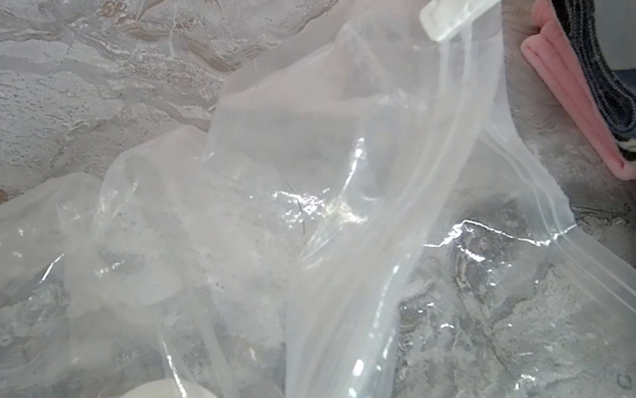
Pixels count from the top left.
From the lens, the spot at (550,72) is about 50 centimeters away.
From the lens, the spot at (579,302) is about 38 centimeters away.
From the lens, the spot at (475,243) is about 38 centimeters away.
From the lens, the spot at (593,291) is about 39 centimeters away.
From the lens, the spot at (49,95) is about 32 centimeters away.
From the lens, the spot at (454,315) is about 34 centimeters away.
